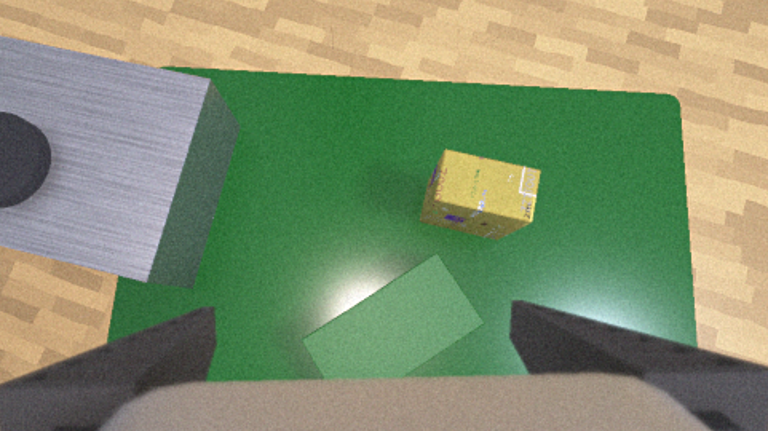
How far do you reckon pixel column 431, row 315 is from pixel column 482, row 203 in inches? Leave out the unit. 2.9
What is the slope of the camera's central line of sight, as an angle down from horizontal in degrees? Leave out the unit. 79
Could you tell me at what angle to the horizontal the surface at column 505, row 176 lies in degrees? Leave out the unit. 0
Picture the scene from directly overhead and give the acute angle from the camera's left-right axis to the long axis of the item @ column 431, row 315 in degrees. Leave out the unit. 33
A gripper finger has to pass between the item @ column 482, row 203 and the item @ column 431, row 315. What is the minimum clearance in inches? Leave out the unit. 0.9
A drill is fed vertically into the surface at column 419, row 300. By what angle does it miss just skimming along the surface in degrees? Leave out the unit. 90
